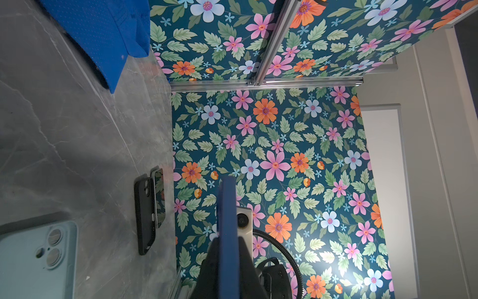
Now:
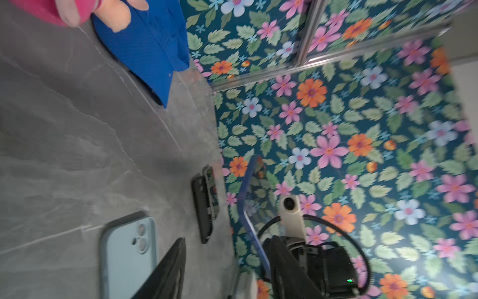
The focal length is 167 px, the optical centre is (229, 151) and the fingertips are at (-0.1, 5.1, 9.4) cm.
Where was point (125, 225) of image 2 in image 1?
[28, 230]
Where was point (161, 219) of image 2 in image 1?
[88, 225]
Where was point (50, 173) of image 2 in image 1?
out of view
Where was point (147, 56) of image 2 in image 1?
[95, 26]
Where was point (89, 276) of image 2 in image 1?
out of view
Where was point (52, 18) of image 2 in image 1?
out of view
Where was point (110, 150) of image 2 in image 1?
[20, 128]
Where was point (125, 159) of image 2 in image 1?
[42, 143]
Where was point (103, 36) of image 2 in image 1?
out of view
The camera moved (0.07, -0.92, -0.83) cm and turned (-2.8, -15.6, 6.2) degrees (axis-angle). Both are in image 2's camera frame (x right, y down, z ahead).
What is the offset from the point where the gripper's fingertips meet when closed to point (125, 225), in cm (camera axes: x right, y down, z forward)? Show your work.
In image 1: (28, 230)
Lens distortion: small
Without the rotation = (28, 230) rotated by (2.8, 15.6, -6.2) degrees = (122, 219)
Parallax in y = 219 - 225 = -6 px, too small to triangulate
Depth ~ 20.1 cm
Right of the camera ~ -12.6 cm
Down from the camera ~ 8.4 cm
Offset = (right, down, depth) - fingertips = (-12.6, 8.4, 20.1) - (-0.1, 5.1, 9.4) = (-12.5, 3.3, 10.7) cm
If I closed now, would that point be between the fingertips? no
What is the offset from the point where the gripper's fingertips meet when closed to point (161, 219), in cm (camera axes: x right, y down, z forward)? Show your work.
In image 1: (88, 225)
Lens distortion: small
Without the rotation = (88, 225) rotated by (2.8, 15.6, -6.2) degrees = (161, 215)
Parallax in y = 215 - 219 = -4 px, too small to triangulate
Depth ~ 27.4 cm
Right of the camera ~ -11.1 cm
Down from the camera ~ 10.5 cm
Offset = (right, down, depth) - fingertips = (-11.1, 10.5, 27.4) - (-0.1, 5.1, 9.4) = (-11.0, 5.4, 18.0) cm
If I closed now, would that point be between the fingertips? no
